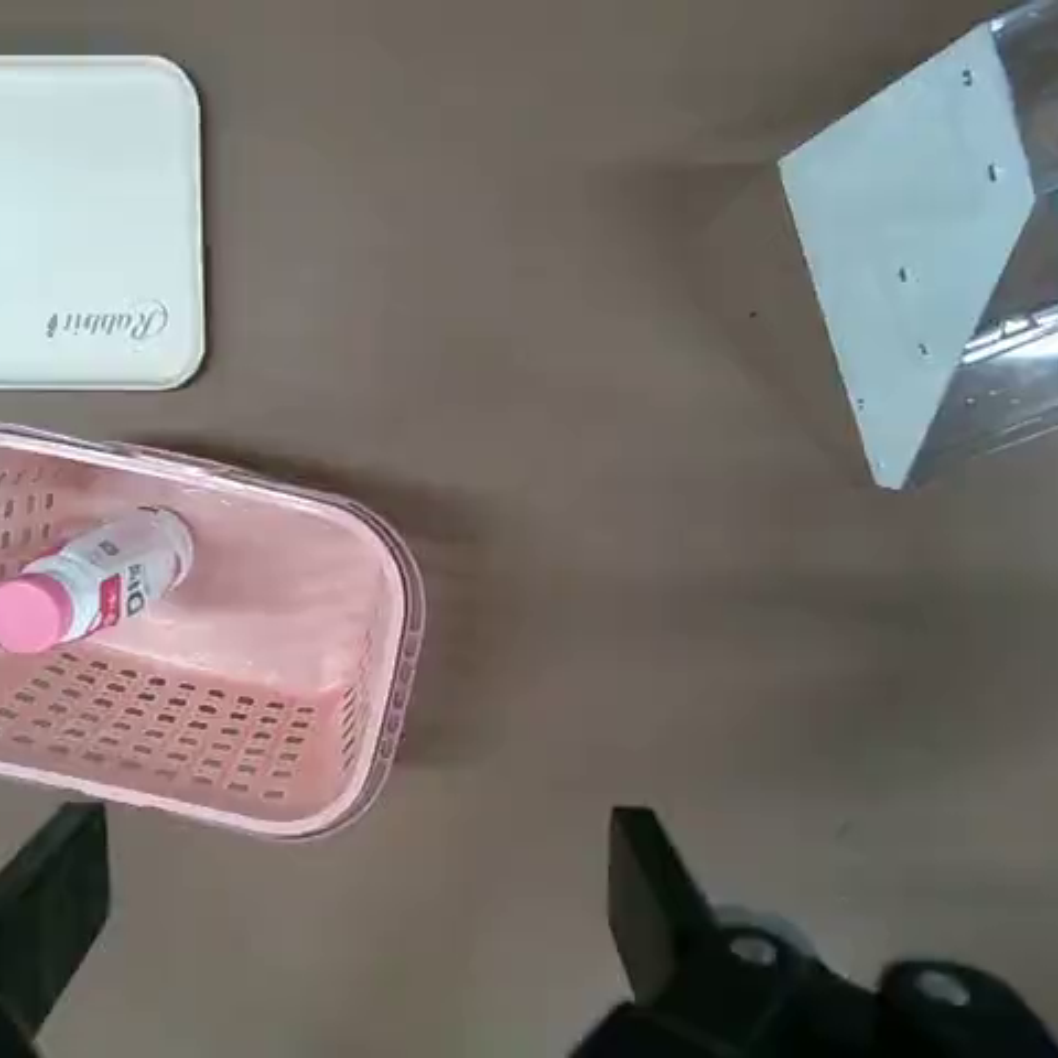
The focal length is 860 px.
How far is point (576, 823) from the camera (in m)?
0.658
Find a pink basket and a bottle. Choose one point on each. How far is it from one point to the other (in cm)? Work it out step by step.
Pink basket: at (241, 706), depth ≈ 61.1 cm
Bottle: at (120, 567), depth ≈ 48.8 cm
Gap across the image ≈ 11.3 cm
Depth gap = 61.1 - 48.8 = 12.3 cm
Distance = √(gap across the image² + depth gap²) = √(11.3² + 12.3²) = 16.7 cm
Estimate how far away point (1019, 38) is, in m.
0.377
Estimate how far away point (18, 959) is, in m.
0.110
